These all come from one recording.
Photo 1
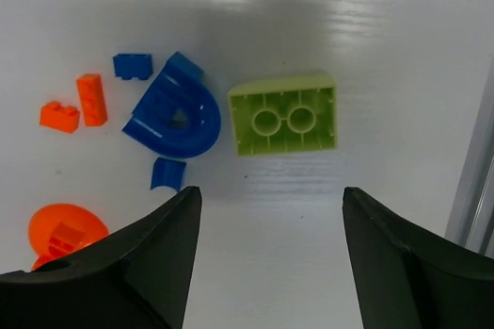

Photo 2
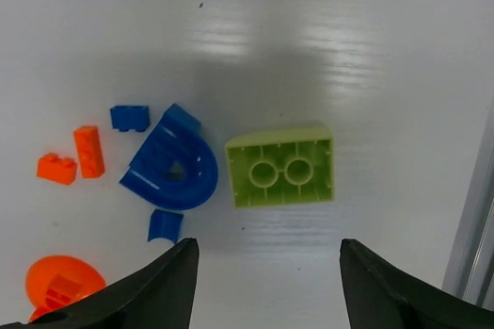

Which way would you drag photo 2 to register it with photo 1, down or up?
up
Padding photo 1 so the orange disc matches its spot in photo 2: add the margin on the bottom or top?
top
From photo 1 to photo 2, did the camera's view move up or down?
up
